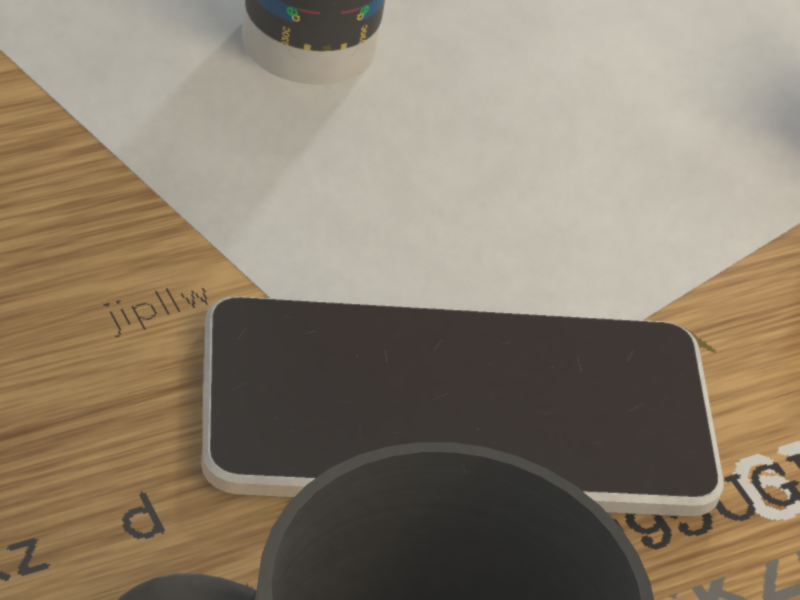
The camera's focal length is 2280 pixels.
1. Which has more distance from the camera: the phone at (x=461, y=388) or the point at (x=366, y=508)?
Looks like the phone at (x=461, y=388).
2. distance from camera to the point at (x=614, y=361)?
Estimated at 70.3 cm.
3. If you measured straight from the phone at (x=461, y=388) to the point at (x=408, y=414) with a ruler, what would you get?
I get 2.0 cm.
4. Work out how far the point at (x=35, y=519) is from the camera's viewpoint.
64.2 cm from the camera.
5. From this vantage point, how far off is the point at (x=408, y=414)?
Somewhere near 67.7 cm.
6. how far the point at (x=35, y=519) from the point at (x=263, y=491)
Approximately 6.5 cm.
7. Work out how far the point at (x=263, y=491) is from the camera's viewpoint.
65.6 cm.
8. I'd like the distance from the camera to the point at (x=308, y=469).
Maybe 65.7 cm.
